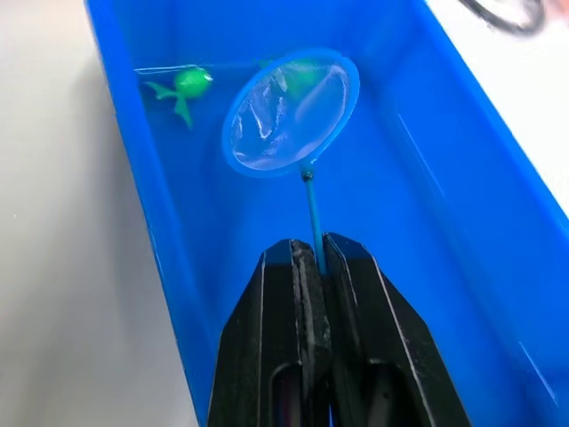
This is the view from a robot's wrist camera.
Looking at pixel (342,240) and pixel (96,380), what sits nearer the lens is pixel (342,240).
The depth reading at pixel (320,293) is 7.1cm.
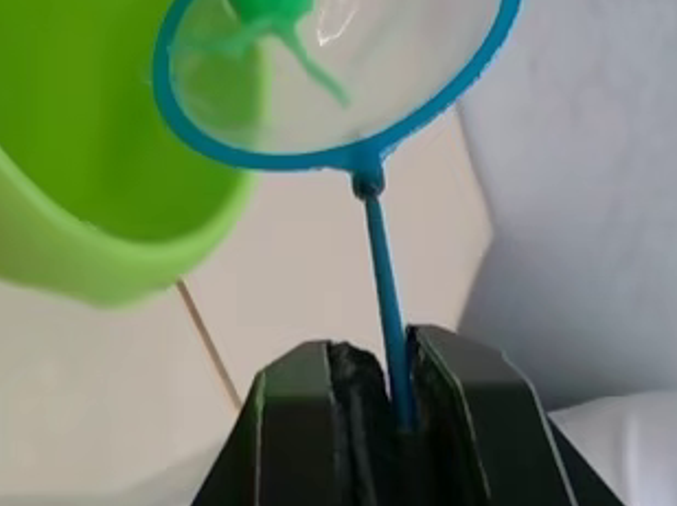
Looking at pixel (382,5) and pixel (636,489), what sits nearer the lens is pixel (382,5).
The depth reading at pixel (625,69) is 66.0cm.
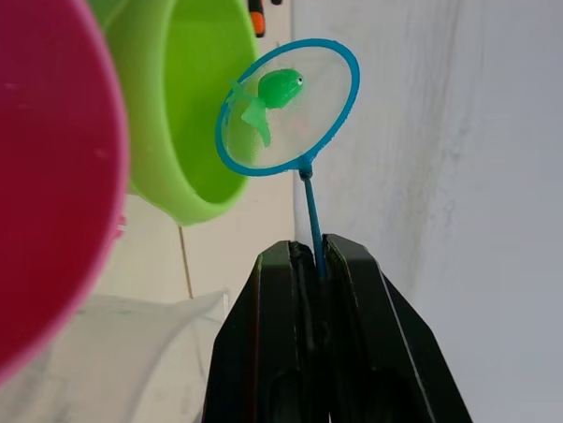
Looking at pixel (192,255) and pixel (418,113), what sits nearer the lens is pixel (192,255).
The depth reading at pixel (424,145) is 63.1cm.
